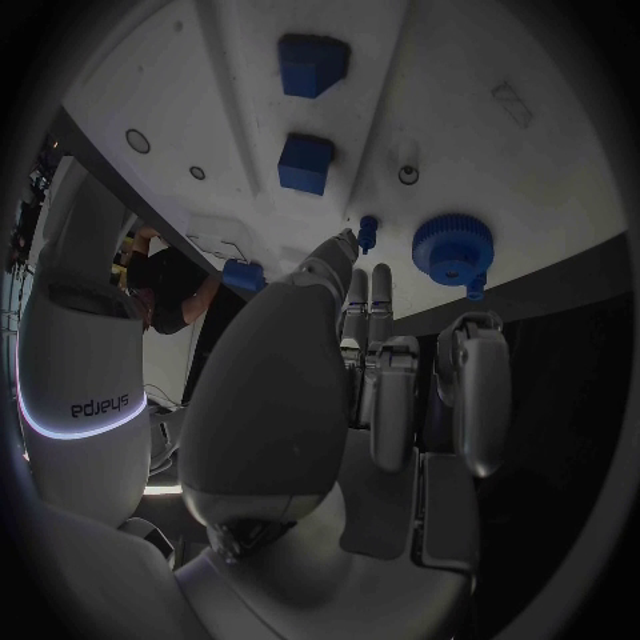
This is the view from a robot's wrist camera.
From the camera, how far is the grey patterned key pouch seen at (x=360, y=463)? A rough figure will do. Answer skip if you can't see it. skip
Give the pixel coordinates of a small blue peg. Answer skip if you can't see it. (x=367, y=234)
